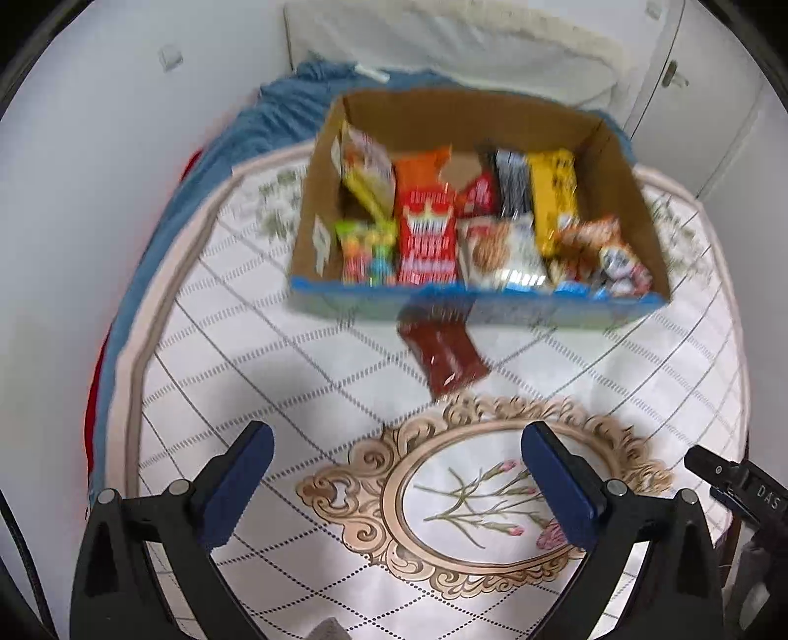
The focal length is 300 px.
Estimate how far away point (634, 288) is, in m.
0.21
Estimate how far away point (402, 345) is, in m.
0.29
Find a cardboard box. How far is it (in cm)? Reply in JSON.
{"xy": [411, 121], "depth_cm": 30.1}
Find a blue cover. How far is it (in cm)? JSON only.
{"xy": [291, 107], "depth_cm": 74.8}
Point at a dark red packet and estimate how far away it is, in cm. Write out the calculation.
Position in the image: (449, 361)
Edges: (419, 362), (469, 336)
Size in pixels = sqrt((469 - 419)^2 + (362 - 336)^2) = 56 px
Physical size ≈ 5.6 cm
Depth = focal length * physical size / size in pixels = 300 * 5.6 / 56 = 30.0 cm
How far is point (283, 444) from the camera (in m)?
0.25
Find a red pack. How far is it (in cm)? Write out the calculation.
Position in the image: (428, 223)
Edges: (399, 235), (455, 235)
Size in pixels = 455 - 399 = 56 px
Physical size ≈ 5.5 cm
Depth = focal length * physical size / size in pixels = 300 * 5.5 / 56 = 29.5 cm
